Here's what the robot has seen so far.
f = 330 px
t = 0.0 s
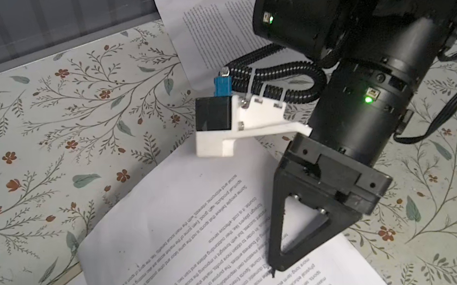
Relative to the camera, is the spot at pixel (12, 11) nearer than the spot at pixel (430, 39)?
No
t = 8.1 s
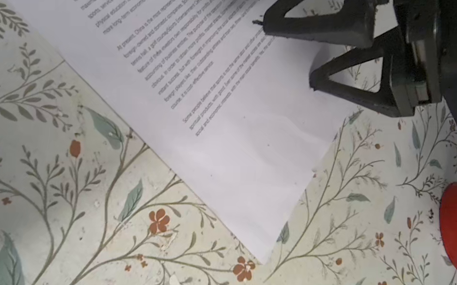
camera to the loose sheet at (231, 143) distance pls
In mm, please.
261 mm.
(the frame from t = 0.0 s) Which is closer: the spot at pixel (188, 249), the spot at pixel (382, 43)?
It looks like the spot at pixel (382, 43) is nearer.
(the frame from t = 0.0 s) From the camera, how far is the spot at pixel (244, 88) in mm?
Somewhere near 276 mm.
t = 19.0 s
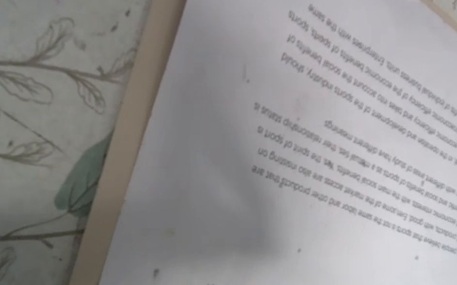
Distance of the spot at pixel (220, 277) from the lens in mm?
114 mm from the camera.
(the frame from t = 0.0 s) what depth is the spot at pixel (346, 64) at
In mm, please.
253 mm, roughly.
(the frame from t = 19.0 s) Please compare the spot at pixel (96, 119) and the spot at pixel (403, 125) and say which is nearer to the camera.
The spot at pixel (96, 119) is closest.
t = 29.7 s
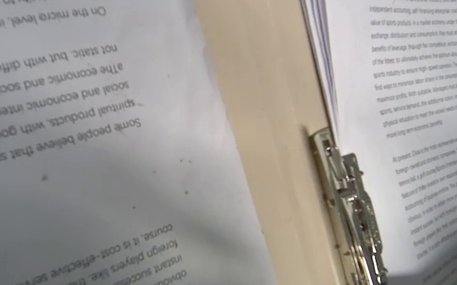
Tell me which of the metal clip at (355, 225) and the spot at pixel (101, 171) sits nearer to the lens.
The spot at pixel (101, 171).
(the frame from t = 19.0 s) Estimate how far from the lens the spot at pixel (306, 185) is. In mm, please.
132 mm.
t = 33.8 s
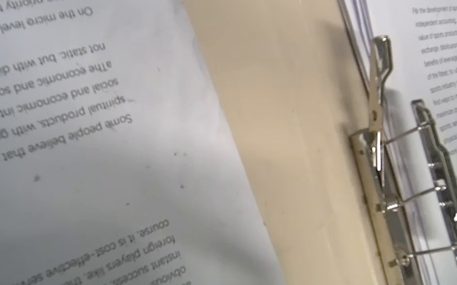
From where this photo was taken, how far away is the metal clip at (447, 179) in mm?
Estimated at 168 mm.
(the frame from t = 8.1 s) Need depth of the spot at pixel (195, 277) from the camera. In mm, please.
Around 216 mm.
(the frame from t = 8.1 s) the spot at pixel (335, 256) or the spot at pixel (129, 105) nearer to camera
Should be the spot at pixel (129, 105).
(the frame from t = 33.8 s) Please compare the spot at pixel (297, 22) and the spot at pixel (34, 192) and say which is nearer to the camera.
It's the spot at pixel (34, 192).
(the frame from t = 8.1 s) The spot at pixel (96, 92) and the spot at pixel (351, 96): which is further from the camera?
The farther one is the spot at pixel (351, 96).
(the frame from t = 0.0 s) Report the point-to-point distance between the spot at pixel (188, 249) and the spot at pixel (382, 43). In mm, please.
Estimated: 210 mm.
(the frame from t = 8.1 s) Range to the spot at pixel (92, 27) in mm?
It's 221 mm away.
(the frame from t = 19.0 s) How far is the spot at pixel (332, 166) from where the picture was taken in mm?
About 137 mm from the camera.
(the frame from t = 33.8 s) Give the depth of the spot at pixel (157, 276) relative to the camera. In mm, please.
Estimated at 104 mm.
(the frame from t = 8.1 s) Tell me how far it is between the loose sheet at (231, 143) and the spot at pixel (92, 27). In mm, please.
My estimate is 125 mm.
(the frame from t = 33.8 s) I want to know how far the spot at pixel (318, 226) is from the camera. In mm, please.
I'd say 137 mm.
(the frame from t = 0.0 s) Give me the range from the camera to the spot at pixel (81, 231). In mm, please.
The camera is 335 mm from the spot at pixel (81, 231).
